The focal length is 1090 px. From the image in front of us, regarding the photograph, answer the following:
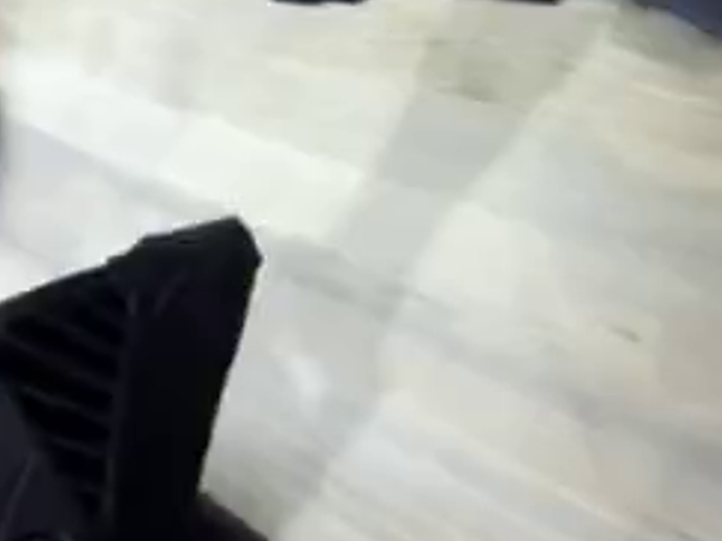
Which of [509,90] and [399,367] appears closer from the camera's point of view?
[509,90]

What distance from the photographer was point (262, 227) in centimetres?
59.8

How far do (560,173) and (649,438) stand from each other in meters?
0.11

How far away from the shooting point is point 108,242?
72.1cm

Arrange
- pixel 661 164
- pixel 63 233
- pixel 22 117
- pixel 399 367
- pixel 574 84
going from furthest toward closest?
1. pixel 22 117
2. pixel 63 233
3. pixel 399 367
4. pixel 574 84
5. pixel 661 164

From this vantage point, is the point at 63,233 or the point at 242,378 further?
the point at 63,233

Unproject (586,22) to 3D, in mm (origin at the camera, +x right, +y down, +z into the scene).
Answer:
(93, -102, 433)

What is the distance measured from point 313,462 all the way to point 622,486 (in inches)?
7.39

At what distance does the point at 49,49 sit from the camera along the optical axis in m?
0.81

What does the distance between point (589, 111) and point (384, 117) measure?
125 mm

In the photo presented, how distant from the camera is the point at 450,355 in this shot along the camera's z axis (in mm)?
486

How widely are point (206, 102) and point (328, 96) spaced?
11.3cm

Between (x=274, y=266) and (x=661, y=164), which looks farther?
(x=274, y=266)

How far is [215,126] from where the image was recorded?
0.64 meters

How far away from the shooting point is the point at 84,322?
16.8 cm

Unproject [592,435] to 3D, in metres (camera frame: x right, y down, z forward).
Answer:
(0.091, 0.064, 0.425)

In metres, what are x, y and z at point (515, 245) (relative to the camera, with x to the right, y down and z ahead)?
(0.066, -0.011, 0.458)

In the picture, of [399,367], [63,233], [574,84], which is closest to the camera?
[574,84]

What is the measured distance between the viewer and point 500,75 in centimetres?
46.9

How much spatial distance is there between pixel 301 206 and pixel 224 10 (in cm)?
14.4

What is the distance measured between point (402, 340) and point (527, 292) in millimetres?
79

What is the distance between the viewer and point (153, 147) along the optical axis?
27.17 inches

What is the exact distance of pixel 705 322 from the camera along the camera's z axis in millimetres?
387
